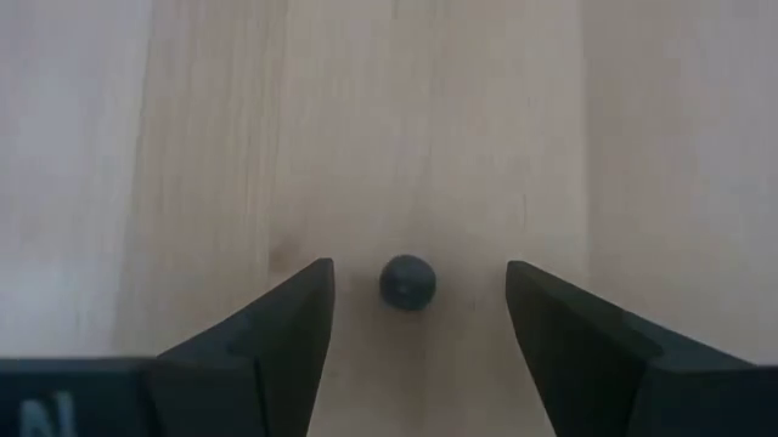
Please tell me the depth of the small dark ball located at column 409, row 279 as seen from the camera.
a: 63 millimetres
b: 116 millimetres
b
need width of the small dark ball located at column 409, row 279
16 millimetres.
